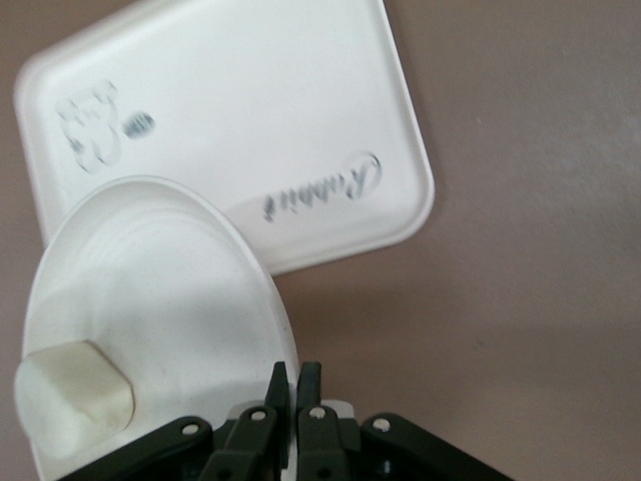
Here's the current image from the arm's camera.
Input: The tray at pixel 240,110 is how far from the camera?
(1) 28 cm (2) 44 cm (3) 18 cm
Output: 1
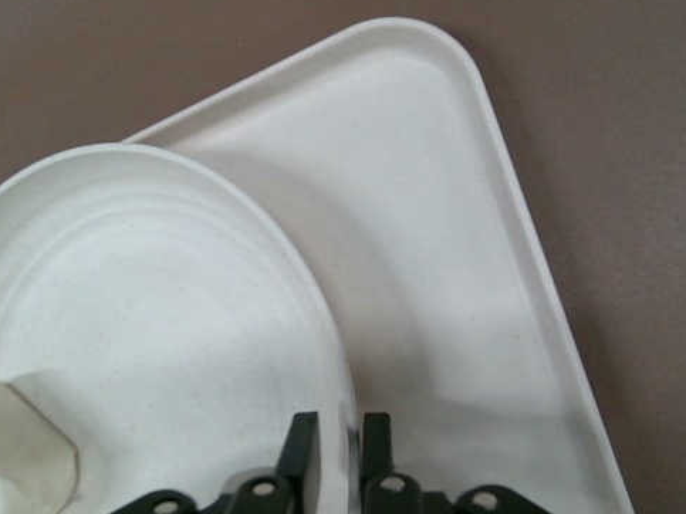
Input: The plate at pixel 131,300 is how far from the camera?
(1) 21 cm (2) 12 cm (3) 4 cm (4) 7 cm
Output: 1
